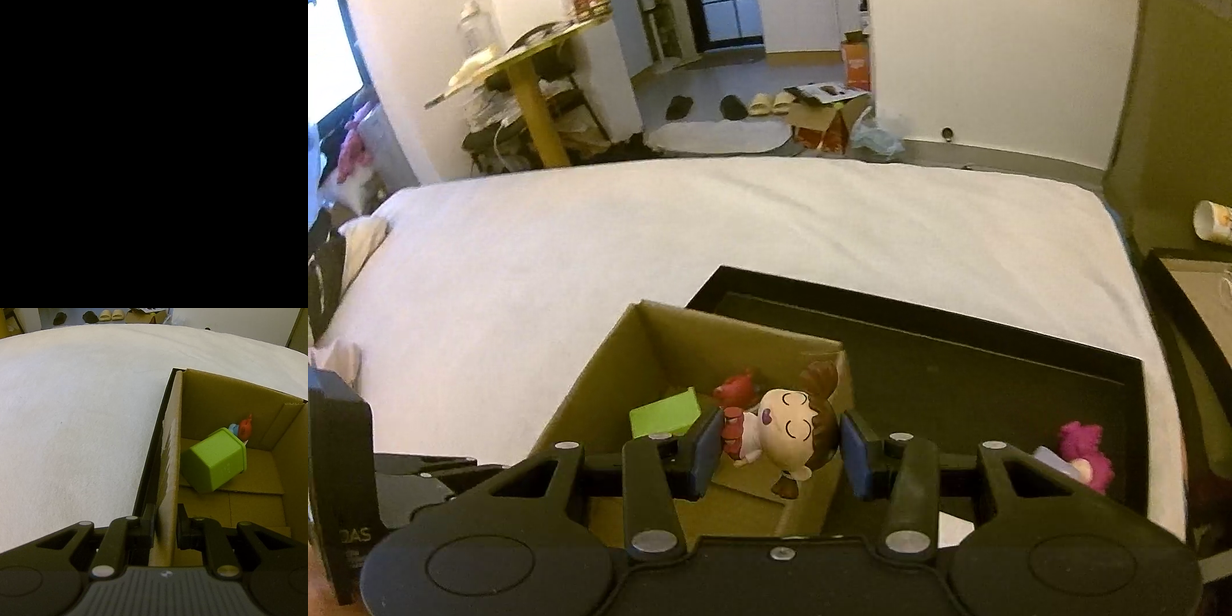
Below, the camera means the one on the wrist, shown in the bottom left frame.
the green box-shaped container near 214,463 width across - 0.048 meters.
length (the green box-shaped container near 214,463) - 0.069 meters.
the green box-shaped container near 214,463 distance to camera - 0.189 meters.
